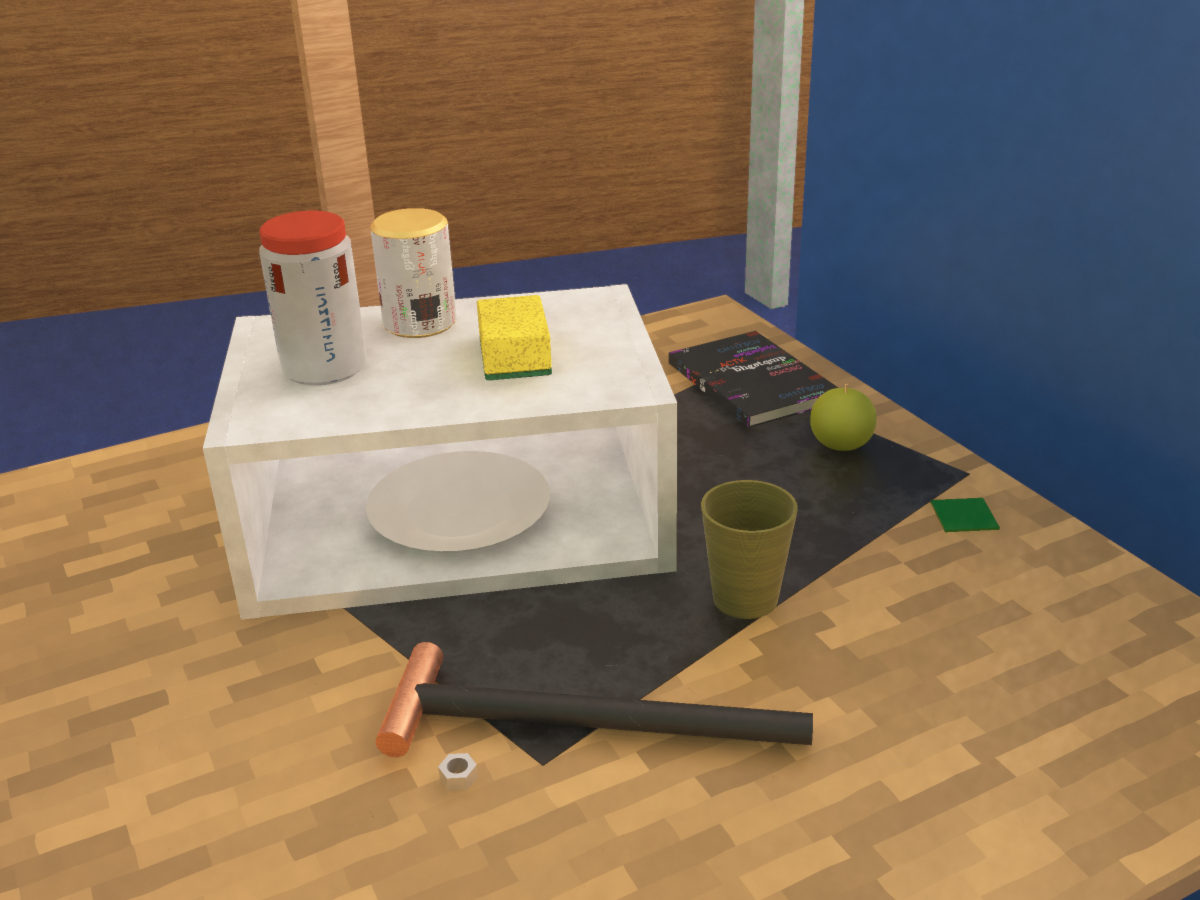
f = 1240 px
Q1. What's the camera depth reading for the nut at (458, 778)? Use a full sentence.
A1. The camera is separated from the nut at (458, 778) by 0.94 m.

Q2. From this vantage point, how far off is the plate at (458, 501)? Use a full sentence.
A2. From the lens, the plate at (458, 501) is about 1.26 m away.

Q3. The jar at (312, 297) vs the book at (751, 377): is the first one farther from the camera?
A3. No

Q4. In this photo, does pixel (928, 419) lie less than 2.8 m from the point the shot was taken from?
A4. Yes

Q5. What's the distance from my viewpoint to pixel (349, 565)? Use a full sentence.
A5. Pixel (349, 565) has a depth from the camera of 1.17 m.

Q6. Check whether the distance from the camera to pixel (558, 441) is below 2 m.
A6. Yes

